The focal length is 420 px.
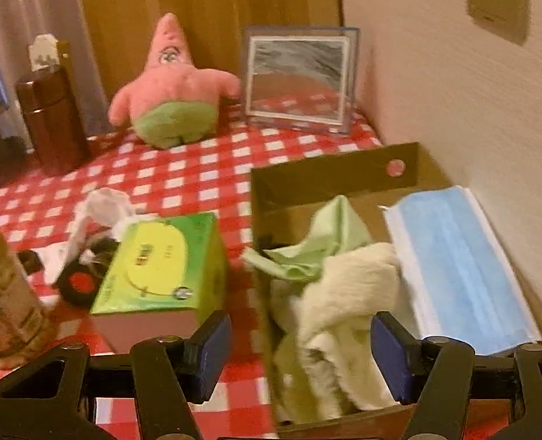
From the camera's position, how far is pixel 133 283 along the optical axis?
344mm

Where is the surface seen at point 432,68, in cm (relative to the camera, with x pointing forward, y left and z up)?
(42.2, -17.2, 16.5)

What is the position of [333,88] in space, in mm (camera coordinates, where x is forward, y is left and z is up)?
(652, -97, 207)

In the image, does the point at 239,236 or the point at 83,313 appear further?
the point at 239,236

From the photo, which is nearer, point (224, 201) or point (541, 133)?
point (541, 133)

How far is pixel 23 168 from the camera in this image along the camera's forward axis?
30.48 inches

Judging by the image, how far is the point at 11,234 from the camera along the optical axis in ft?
1.984

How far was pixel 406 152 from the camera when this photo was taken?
50.9 centimetres

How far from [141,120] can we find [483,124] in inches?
22.02

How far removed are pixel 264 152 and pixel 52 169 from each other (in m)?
0.411

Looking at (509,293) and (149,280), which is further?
(149,280)

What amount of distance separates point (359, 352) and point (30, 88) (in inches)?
27.40

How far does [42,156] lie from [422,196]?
67.8cm

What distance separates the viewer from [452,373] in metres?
0.075

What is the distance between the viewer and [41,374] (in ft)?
0.246

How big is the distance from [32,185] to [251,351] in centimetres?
59.4

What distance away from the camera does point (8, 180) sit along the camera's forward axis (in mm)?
750

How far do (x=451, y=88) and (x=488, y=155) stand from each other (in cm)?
9.0

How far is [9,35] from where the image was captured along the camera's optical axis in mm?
1435

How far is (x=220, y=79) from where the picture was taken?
0.733 metres

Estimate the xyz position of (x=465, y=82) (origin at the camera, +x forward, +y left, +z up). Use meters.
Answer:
(0.351, -0.175, 0.126)

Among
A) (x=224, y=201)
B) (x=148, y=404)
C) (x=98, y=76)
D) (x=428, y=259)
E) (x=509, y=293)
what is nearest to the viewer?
(x=148, y=404)

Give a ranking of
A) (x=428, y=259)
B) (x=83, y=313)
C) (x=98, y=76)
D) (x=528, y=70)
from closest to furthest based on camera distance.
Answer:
(x=528, y=70), (x=428, y=259), (x=83, y=313), (x=98, y=76)
